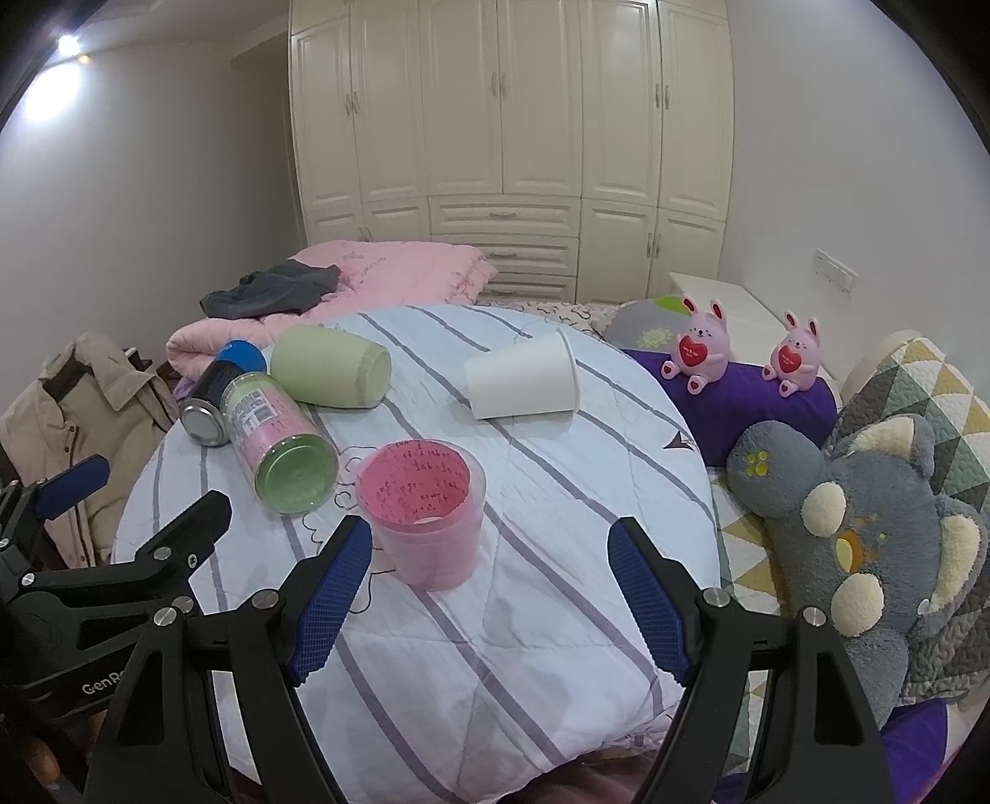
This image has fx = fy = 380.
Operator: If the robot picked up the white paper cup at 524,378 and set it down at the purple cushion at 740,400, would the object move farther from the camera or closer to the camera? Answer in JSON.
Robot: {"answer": "farther"}
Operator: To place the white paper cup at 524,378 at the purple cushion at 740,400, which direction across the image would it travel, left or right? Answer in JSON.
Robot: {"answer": "right"}
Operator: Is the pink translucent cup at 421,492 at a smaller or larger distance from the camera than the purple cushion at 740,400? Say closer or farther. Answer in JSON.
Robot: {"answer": "closer"}
